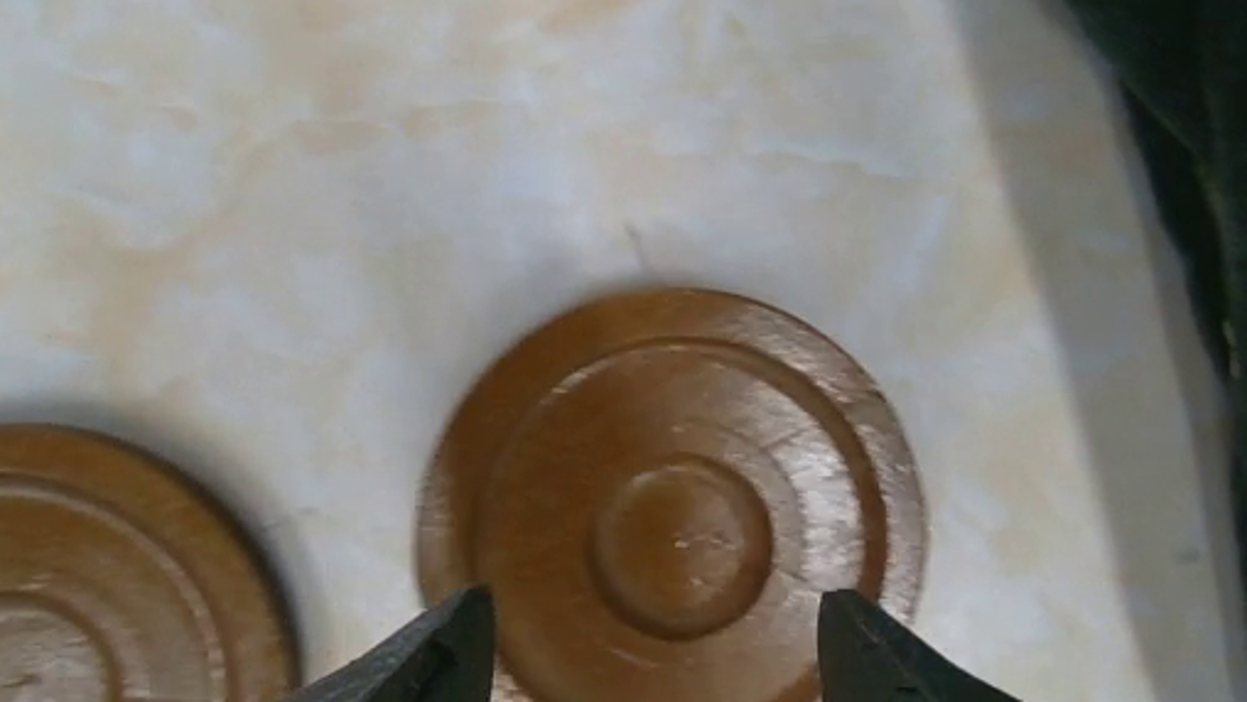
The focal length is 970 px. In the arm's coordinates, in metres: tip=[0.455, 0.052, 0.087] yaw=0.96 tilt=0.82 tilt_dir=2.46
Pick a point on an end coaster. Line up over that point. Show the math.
End coaster: at (678, 543)
Where the gripper would land: (638, 557)
Offset right in the image ≈ 0.009 m
Offset up in the image ≈ 0.003 m
Image right, in the arm's axes = (cos(yaw), sin(yaw)) = (cos(0.96), sin(0.96)) = (0.574, 0.819)
Image up, in the arm's axes = (-sin(yaw), cos(yaw)) = (-0.819, 0.574)
Move = offset right × image right + offset up × image up = 0.009 × (0.574, 0.819) + 0.003 × (-0.819, 0.574) = (0.003, 0.009) m
Target = tip + move = (0.455, 0.052) + (0.003, 0.009) = (0.458, 0.061) m
Length of the move = √(0.003² + 0.009²) = 0.009 m
Lined up before the move (within 0.02 m)? 0.009 < 0.02, so yes
